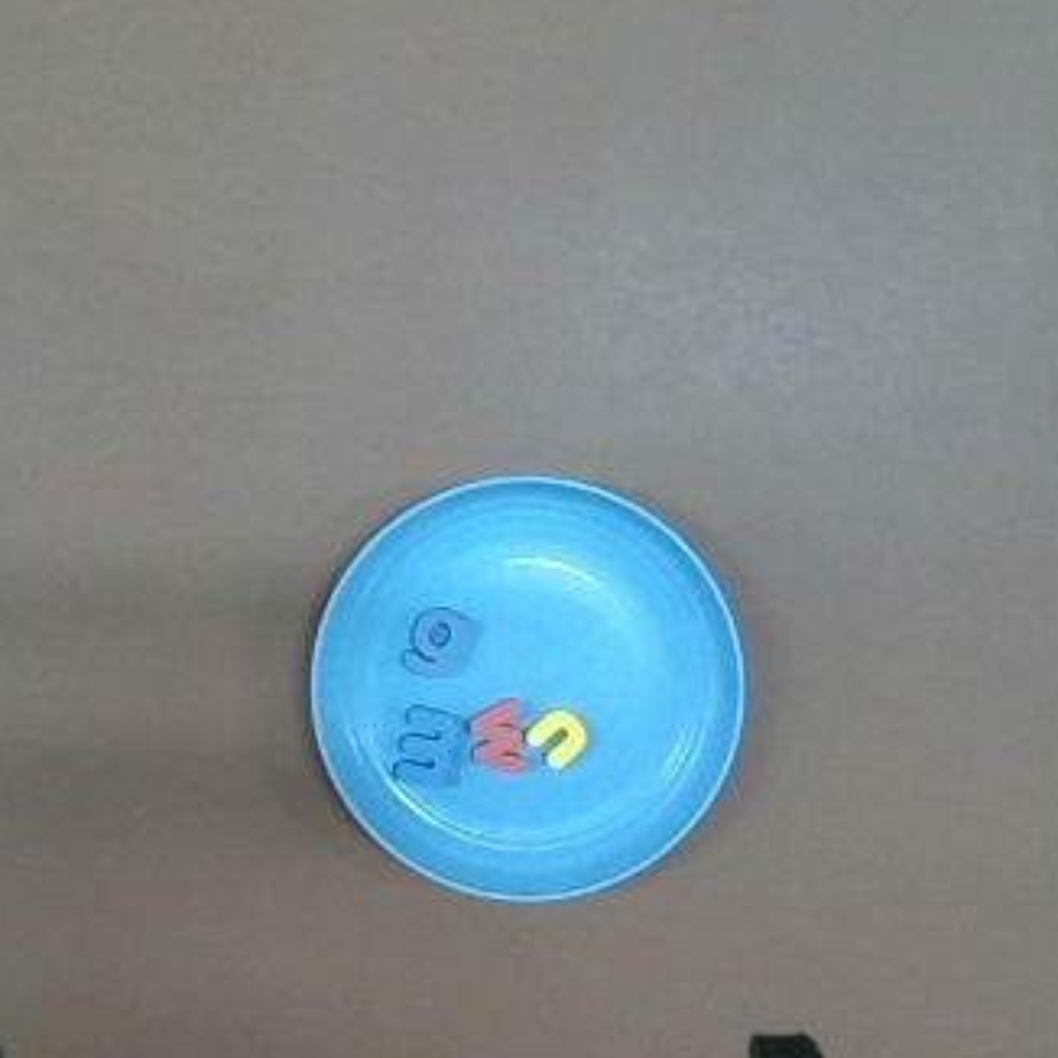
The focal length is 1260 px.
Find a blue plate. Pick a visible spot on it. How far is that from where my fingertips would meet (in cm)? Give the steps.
Where the fingertips would meet: at (382, 1056), depth: about 16.4 cm
Blue plate: at (527, 650), depth: about 58.6 cm
Forward = object depth - fingertip depth = 58.6 - 16.4 = 42.2 cm
Right of the fingertips: about 4.0 cm
Down from the fingertips: about -3.6 cm
Distance = sqrt(forward^2 + right^2 + down^2) = sqrt(42.2^2 + 4.0^2 + (-3.6)^2) = 42.5 cm
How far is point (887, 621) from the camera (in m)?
0.58
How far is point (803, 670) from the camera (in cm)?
58.6
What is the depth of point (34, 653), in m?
0.60
